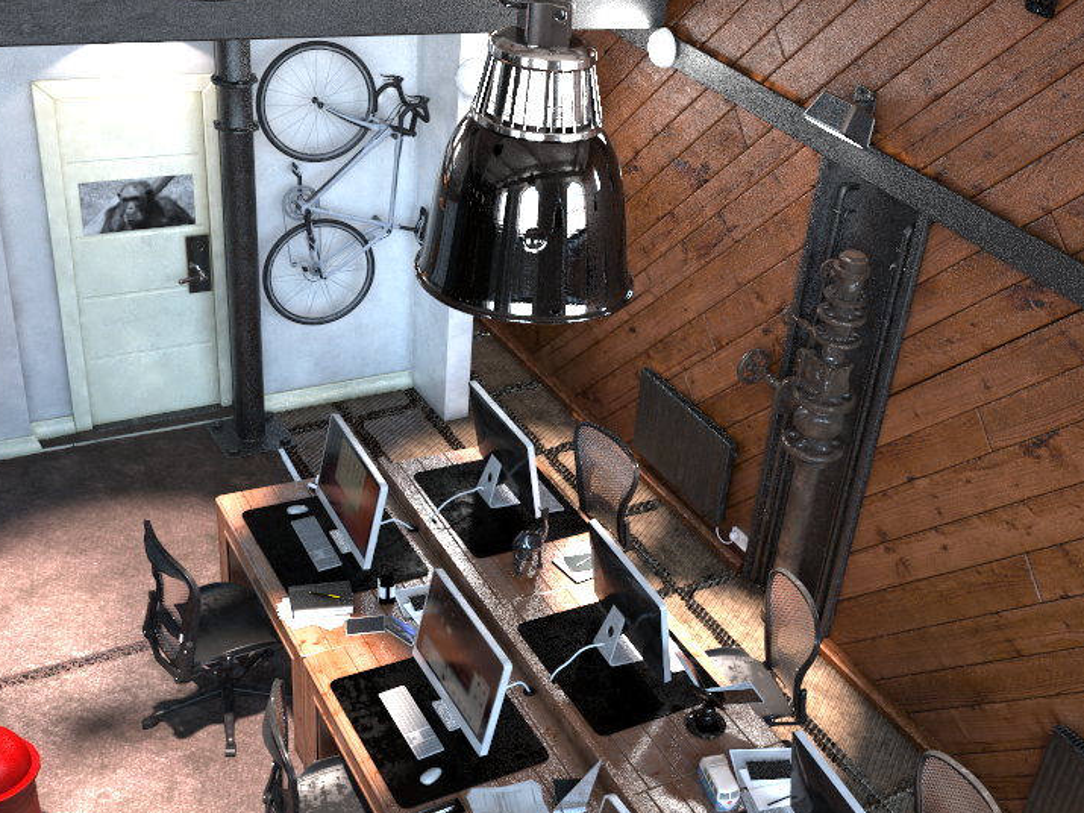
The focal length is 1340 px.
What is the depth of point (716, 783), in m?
5.724
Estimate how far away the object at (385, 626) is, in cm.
630.3
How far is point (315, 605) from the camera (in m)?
6.348
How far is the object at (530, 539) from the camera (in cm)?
684.4
